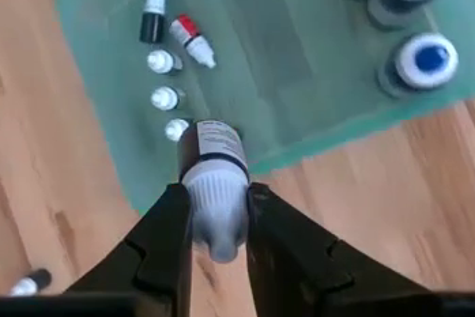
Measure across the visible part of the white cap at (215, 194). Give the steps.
True span ≈ 2.3 cm
Edges: (215, 159), (215, 261)
Apparent span = 261 - 159 = 102 px
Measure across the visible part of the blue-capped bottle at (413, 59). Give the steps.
True span ≈ 2.9 cm
Edges: (405, 42), (429, 90)
Apparent span = √((429 - 405)² + (90 - 42)²) = 54 px
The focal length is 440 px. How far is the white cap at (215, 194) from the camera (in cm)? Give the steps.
Distance from the camera = focal length × true span / apparent span = 440 × 2.3 / 102 = 9.9 cm
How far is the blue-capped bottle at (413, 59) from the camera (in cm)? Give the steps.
Distance from the camera = focal length × true span / apparent span = 440 × 2.9 / 54 = 23.6 cm
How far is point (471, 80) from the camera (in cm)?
30.8
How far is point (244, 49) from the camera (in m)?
0.359
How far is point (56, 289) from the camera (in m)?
0.422
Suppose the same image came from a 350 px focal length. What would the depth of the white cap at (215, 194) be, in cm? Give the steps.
Distance from the camera = focal length × true span / apparent span = 350 × 2.3 / 102 = 7.9 cm
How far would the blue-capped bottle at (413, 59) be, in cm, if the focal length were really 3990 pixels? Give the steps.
Distance from the camera = focal length × true span / apparent span = 3990 × 2.9 / 54 = 214.3 cm
